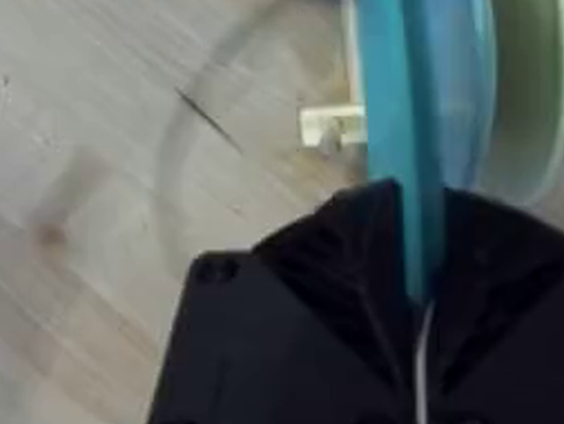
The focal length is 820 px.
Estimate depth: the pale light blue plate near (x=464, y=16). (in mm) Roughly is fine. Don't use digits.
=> Two hundred twenty-nine millimetres
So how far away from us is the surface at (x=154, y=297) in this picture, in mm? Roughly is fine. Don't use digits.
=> Three hundred seventy-six millimetres
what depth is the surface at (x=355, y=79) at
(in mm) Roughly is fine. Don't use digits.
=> Three hundred thirty-nine millimetres
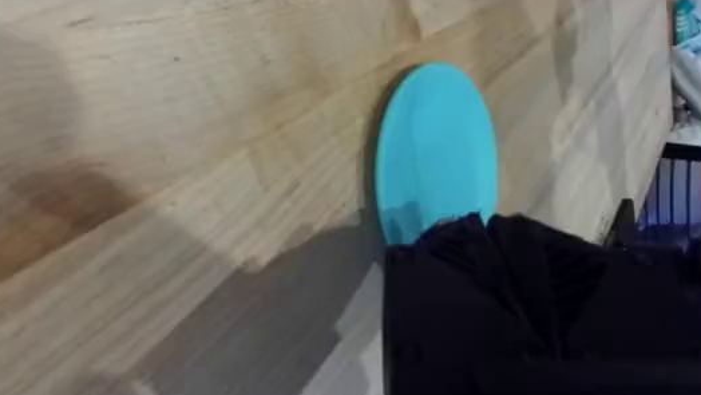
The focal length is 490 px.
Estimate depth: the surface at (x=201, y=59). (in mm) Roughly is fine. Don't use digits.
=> One hundred fifty-two millimetres
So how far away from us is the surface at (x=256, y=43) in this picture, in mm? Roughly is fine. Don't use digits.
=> One hundred sixty-six millimetres
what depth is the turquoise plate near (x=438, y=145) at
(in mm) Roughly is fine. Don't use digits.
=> Two hundred forty-six millimetres
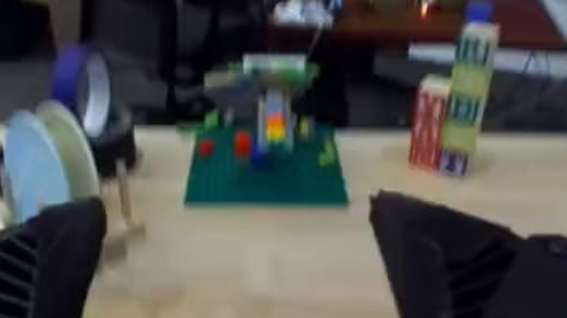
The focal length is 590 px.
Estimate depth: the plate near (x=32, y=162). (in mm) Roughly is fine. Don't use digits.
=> Four hundred fifty-two millimetres
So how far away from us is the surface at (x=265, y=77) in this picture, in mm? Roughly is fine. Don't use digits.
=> Five hundred ninety-five millimetres
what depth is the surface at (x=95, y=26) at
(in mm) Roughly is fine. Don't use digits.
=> Two thousand seventy-six millimetres
